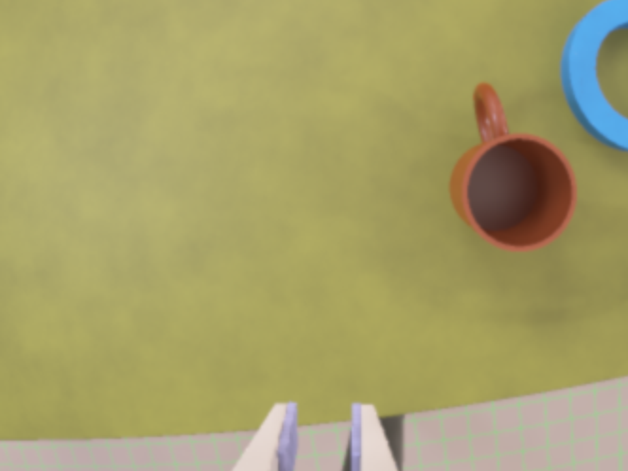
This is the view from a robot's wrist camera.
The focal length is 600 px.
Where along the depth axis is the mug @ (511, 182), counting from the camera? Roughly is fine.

That's 412 mm.

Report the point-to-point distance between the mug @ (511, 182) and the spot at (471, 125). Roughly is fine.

Close to 50 mm.

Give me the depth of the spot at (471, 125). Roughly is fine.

It's roughly 416 mm from the lens.

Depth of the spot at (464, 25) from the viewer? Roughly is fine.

Roughly 409 mm.

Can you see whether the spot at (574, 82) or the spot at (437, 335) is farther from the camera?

the spot at (437, 335)

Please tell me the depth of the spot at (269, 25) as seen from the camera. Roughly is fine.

I'd estimate 431 mm.

